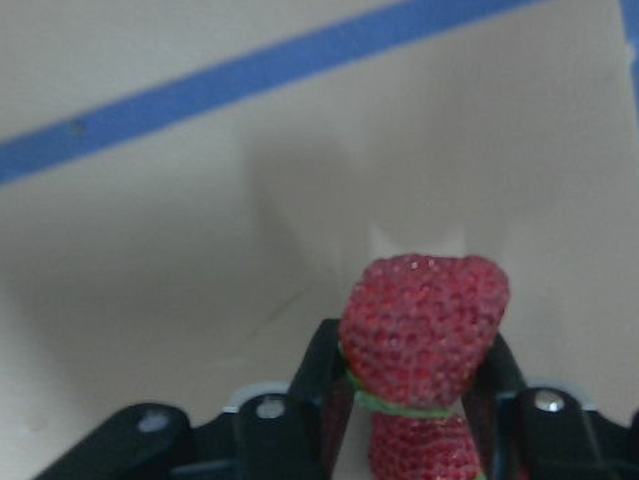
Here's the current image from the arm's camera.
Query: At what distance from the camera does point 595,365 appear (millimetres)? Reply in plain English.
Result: From where the picture was taken, point 595,365 is about 185 mm away.
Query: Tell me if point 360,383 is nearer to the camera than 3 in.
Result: No
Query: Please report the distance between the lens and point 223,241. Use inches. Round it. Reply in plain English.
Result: Point 223,241 has a depth from the camera of 7 in.
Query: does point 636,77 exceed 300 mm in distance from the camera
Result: No
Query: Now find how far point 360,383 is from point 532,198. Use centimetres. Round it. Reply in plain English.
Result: The vector from point 532,198 to point 360,383 has a length of 7 cm.
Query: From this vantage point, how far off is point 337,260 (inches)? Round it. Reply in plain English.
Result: Point 337,260 has a depth from the camera of 7 in.
